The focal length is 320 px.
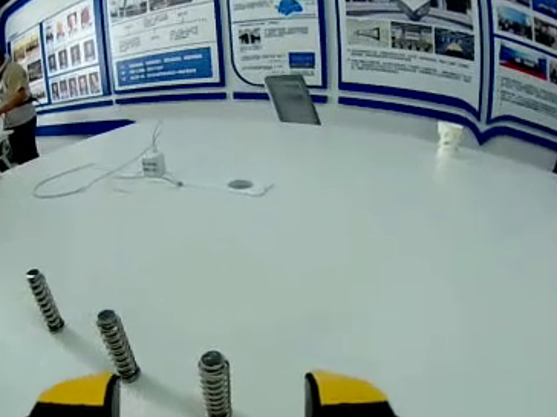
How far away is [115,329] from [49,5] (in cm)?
402.3

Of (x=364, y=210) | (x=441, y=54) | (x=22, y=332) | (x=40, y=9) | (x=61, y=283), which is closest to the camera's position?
(x=22, y=332)

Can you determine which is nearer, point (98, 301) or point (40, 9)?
point (98, 301)

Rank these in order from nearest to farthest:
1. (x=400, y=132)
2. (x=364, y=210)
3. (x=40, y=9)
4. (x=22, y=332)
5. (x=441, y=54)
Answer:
(x=22, y=332) → (x=364, y=210) → (x=441, y=54) → (x=400, y=132) → (x=40, y=9)

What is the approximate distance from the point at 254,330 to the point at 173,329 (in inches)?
2.48

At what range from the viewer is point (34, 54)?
275.6 cm

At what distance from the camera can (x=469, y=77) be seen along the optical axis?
1.668 m

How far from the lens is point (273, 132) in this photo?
91.9 cm

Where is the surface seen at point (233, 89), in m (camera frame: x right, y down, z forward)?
(-0.308, -0.892, 2.268)

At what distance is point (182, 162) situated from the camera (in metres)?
0.634

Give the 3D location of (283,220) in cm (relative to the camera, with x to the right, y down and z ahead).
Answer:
(0.7, 1.5, 40.5)

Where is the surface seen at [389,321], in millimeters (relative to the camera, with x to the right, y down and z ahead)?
(95, 90, 244)

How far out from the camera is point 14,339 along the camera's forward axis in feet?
0.599

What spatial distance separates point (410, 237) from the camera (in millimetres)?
374

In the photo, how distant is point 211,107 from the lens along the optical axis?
94.22 inches

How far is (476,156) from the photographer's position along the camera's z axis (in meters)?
0.804

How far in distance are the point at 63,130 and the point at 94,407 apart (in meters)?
4.020

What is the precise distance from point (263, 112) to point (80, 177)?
1853 mm

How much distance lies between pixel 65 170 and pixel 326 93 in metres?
1.797

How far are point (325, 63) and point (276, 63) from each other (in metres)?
0.345

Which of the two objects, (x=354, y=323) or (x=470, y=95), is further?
(x=470, y=95)

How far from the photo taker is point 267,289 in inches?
10.99

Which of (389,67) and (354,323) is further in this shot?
(389,67)
